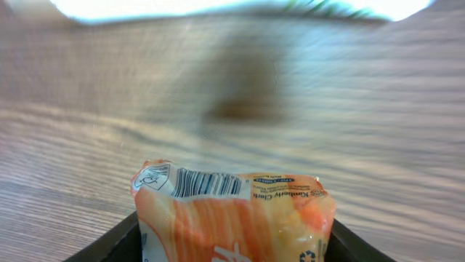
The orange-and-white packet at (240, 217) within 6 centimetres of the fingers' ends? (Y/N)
Y
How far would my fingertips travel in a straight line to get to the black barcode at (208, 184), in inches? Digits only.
1.3
